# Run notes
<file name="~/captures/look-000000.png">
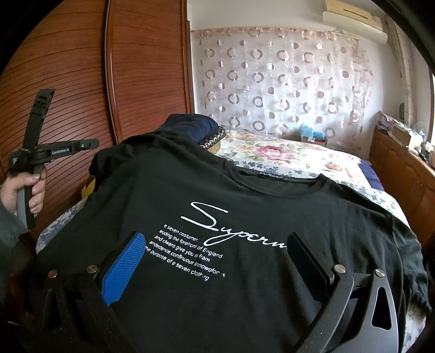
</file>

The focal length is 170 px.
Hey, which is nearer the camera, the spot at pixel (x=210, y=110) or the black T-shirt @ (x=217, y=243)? Pretty sure it's the black T-shirt @ (x=217, y=243).
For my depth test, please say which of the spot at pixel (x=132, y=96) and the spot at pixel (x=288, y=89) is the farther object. It's the spot at pixel (x=288, y=89).
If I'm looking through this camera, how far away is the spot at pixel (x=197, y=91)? Roughly 6.6 feet.
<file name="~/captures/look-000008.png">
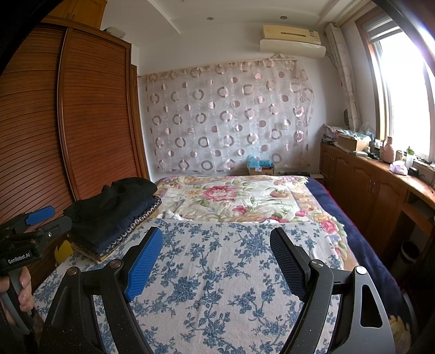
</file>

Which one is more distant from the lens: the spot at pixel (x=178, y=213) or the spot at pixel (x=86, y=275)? The spot at pixel (x=178, y=213) is deeper.
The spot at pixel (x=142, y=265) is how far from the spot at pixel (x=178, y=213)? Somewhere around 3.3 feet.
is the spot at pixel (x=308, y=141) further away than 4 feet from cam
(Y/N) Y
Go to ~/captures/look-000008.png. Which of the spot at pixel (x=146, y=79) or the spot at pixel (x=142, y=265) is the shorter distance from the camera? Pretty sure it's the spot at pixel (x=142, y=265).
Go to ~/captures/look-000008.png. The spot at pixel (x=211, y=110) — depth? Somewhere near 6.3 feet.
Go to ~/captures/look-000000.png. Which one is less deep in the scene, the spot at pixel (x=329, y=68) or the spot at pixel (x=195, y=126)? That's the spot at pixel (x=195, y=126).
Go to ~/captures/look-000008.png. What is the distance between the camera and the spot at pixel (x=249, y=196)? I'd say 4.0 feet.
